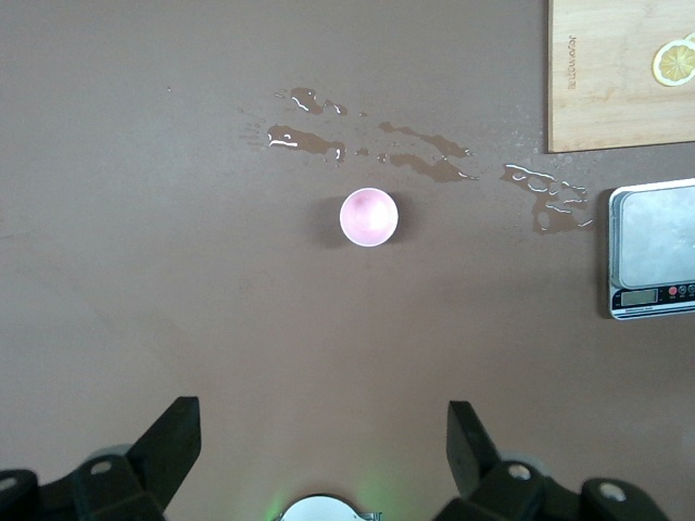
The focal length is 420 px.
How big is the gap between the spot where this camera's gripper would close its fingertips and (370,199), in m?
0.463

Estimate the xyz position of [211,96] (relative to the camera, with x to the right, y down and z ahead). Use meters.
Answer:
(-0.203, -0.246, 0.609)

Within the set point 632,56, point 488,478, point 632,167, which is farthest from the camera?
point 632,167

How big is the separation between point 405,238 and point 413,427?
32.1 cm

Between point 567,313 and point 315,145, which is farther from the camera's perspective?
point 567,313

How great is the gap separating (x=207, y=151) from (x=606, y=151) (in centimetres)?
59.1

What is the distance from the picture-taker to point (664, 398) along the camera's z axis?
0.694 metres

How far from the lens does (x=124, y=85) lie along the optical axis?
0.607 m

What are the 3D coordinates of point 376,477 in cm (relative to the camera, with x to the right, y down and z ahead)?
(4.4, 36.9, 72.8)

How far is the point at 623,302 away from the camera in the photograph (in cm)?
63.8

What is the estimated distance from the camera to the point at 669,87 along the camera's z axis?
0.588 m

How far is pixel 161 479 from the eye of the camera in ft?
0.397

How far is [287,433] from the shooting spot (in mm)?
714

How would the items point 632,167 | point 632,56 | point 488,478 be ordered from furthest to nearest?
point 632,167 → point 632,56 → point 488,478

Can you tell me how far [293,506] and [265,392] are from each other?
218 millimetres

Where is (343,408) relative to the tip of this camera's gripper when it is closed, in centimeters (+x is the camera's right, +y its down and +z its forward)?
(-0.2, 17.8, 53.9)

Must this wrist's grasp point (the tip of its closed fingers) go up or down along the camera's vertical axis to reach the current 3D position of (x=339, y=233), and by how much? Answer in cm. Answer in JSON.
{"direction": "up", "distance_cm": 11.0}

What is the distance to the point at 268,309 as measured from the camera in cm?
67.1

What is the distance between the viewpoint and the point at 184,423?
0.444 ft

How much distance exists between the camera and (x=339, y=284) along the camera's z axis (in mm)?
662

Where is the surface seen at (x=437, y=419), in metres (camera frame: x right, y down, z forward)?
(0.145, 0.260, 0.705)

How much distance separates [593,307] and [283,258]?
49.6cm

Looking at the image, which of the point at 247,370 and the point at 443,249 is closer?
the point at 443,249

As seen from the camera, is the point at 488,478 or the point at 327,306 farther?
the point at 327,306

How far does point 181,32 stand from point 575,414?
85.4 cm

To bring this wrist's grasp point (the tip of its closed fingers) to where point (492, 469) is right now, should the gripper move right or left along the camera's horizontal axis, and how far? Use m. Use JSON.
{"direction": "right", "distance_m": 0.047}

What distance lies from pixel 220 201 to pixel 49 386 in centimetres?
43.8
